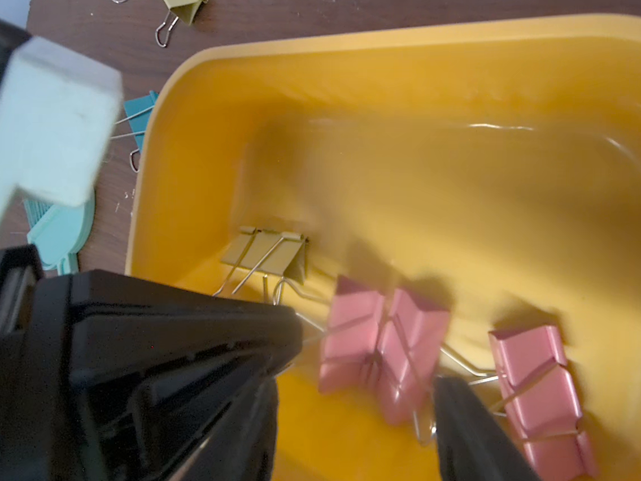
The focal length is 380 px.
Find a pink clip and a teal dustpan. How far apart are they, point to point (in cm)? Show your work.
Pink clip: pixel (414, 331), depth ≈ 17.1 cm
Teal dustpan: pixel (64, 239), depth ≈ 36.6 cm
Difference across the image ≈ 29.8 cm
Depth difference = 36.6 − 17.1 = 19.5 cm
Straight-line distance = √(difference across the image² + depth difference²) = √(29.8² + 19.5²) = 35.6 cm
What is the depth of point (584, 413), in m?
0.149
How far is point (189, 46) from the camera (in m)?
0.302
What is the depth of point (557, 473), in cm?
14.2
